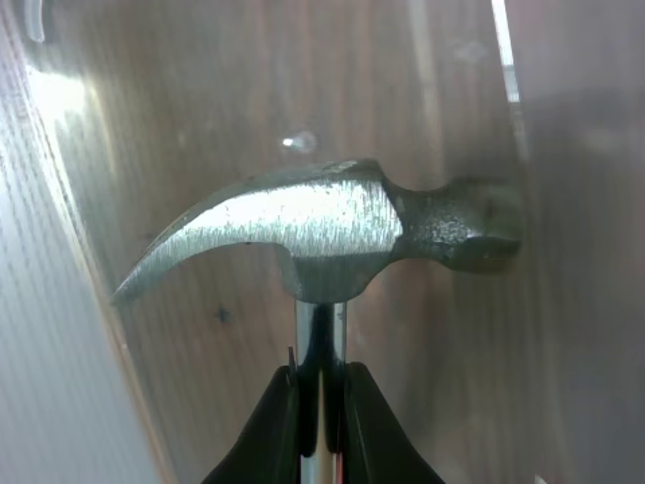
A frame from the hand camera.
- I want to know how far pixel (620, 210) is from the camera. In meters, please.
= 0.19
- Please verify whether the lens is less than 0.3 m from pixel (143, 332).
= Yes
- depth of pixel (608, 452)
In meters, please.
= 0.21
